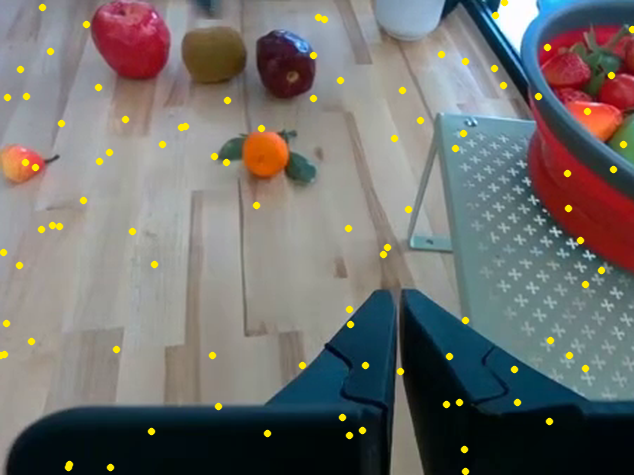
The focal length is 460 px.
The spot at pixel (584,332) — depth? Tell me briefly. About 8.4 inches from the camera.
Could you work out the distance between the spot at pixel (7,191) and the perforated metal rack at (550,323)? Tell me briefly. About 17.8 inches apart.
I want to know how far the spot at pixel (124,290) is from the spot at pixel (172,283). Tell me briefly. Best guess: 1.4 inches.
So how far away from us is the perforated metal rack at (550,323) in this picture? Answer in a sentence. Its depth is about 8.5 inches.
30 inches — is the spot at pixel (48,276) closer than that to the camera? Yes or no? Yes.
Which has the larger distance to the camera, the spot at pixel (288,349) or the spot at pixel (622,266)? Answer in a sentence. The spot at pixel (288,349) is farther.
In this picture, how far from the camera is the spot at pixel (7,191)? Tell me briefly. Estimated at 17.0 inches.
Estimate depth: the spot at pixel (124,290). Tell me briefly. Depth: 14.7 inches.
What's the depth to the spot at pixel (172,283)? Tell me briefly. 14.9 inches.
